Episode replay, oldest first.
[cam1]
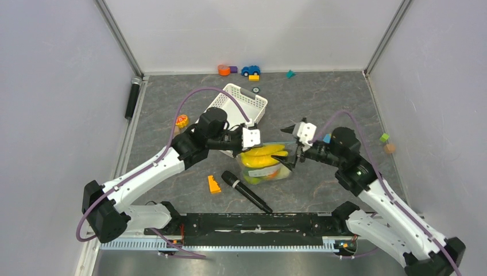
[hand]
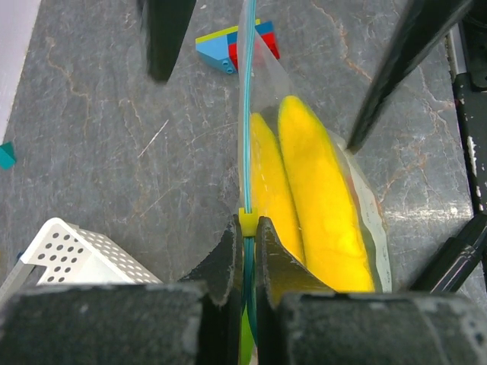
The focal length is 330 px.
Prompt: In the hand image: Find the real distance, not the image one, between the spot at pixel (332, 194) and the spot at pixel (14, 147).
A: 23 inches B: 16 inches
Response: A

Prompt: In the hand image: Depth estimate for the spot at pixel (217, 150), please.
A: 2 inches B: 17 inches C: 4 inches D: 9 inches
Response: B

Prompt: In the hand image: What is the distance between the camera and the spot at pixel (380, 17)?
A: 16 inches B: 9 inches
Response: A

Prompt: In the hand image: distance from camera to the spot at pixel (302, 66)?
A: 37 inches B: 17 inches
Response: B

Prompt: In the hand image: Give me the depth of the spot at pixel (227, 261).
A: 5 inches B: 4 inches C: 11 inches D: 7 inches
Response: B

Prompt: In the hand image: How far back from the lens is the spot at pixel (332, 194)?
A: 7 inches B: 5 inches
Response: A

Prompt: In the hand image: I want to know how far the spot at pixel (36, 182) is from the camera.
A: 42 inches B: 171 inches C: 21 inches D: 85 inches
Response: C

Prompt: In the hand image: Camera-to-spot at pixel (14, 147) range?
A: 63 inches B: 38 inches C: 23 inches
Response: C

